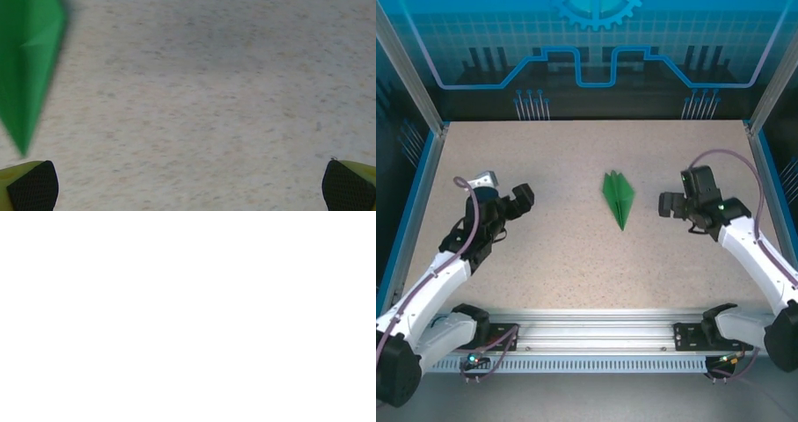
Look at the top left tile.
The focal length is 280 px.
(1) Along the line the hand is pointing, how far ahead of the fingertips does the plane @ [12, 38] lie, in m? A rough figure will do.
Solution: Around 0.17 meters to go.
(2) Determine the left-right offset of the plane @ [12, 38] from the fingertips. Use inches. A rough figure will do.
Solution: 6 inches left to line up with the plane @ [12, 38].
